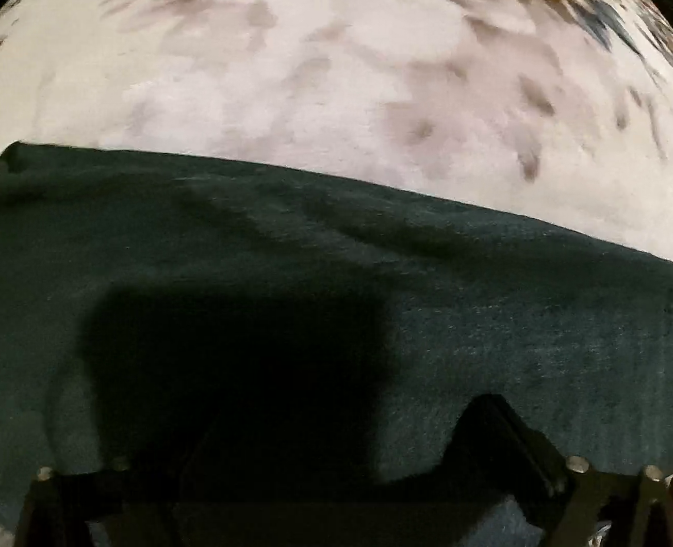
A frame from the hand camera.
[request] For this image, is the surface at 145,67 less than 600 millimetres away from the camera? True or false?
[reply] True
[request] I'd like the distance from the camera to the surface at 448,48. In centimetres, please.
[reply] 27.9 centimetres
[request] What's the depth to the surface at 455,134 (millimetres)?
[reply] 268 millimetres
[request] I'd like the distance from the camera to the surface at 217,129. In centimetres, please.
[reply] 26.0 centimetres
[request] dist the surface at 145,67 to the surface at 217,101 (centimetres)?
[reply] 12.9 centimetres
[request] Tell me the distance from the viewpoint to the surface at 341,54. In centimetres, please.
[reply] 26.4 centimetres
